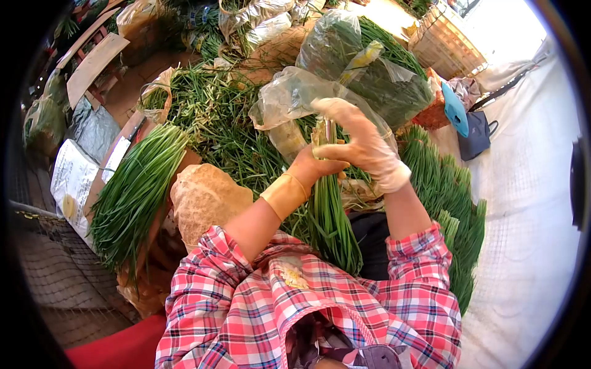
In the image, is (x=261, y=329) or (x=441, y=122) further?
(x=441, y=122)

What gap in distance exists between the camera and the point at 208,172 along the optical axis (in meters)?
0.39

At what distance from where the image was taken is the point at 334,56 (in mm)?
561

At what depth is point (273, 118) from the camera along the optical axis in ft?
1.74

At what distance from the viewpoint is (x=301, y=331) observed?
166mm

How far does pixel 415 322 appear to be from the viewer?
151 millimetres

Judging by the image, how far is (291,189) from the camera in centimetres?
28.7

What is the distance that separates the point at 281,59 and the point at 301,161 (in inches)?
36.46

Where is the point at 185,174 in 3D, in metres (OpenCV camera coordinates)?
(-0.240, -0.020, 0.356)

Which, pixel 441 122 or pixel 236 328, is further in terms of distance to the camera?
pixel 441 122

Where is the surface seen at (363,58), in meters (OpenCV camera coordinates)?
(0.228, -0.430, 0.517)

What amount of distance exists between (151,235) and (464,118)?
66.51 inches

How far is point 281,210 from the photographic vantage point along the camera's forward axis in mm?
291

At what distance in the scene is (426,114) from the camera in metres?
1.01

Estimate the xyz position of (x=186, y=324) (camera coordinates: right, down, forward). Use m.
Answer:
(-0.117, 0.148, 0.130)

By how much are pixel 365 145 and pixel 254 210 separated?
187 millimetres

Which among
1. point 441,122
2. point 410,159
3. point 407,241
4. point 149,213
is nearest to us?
point 407,241

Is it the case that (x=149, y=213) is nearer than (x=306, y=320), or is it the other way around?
(x=306, y=320)

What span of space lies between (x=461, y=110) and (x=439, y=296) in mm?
1315

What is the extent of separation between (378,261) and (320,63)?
704 millimetres

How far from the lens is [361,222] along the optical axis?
0.57 meters

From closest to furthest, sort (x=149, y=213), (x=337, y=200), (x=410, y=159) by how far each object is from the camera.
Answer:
(x=337, y=200), (x=149, y=213), (x=410, y=159)

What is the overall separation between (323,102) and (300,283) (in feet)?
0.89
